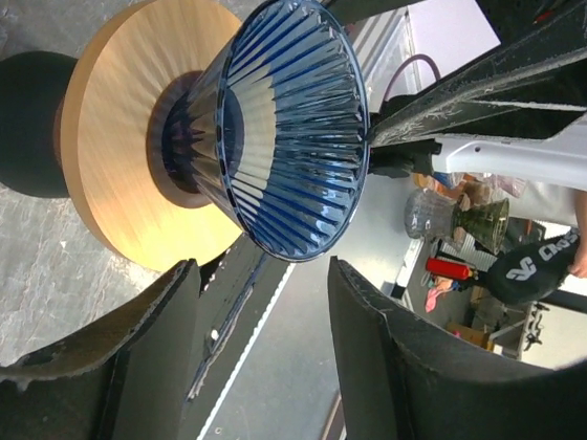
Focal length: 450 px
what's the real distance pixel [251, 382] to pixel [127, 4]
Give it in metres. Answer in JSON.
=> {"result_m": 0.431}
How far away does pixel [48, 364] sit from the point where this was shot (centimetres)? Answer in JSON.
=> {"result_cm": 6.4}
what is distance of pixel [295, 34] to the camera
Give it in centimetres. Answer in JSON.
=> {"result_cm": 16.8}
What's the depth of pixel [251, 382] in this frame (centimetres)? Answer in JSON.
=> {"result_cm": 55.2}
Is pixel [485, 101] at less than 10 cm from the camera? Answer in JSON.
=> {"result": false}
